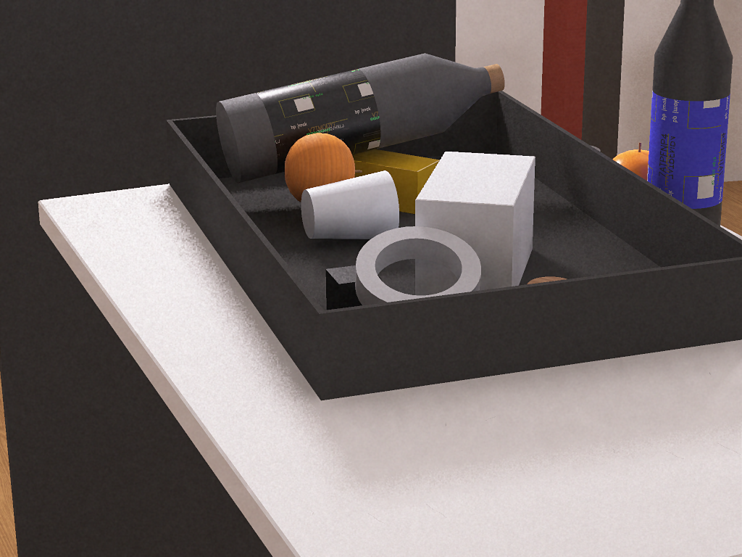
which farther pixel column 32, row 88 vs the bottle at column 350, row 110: pixel column 32, row 88
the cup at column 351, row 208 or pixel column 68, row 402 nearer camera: cup at column 351, row 208
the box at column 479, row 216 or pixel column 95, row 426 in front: box at column 479, row 216
